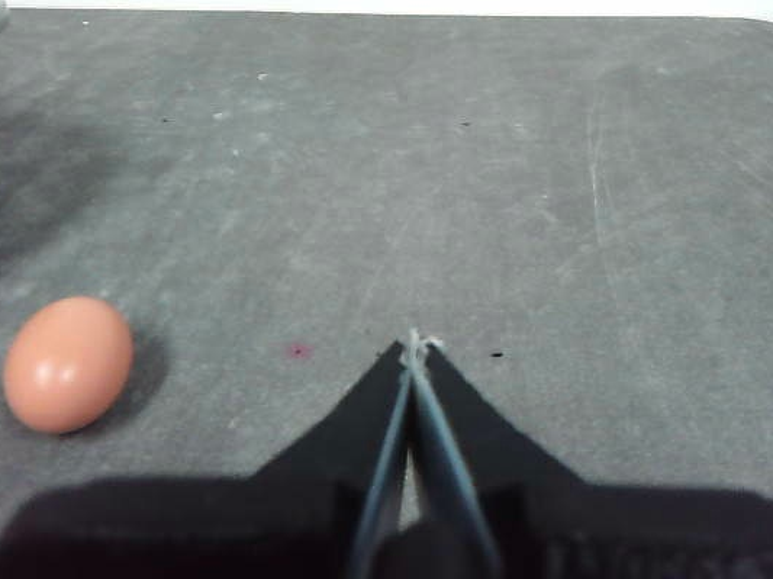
Operator: How far would the fingers have to move in a straight line to touch the egg? Reply in plain English.
Robot: The straight-line distance between the gripper tips and the egg is 175 mm.
